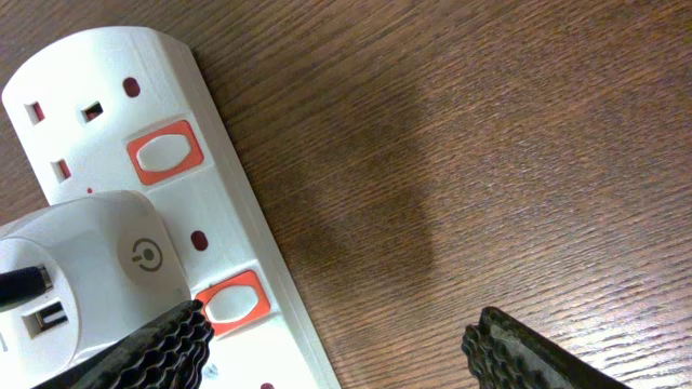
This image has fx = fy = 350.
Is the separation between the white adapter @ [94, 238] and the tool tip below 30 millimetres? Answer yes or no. no
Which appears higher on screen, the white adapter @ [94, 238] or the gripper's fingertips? the white adapter @ [94, 238]
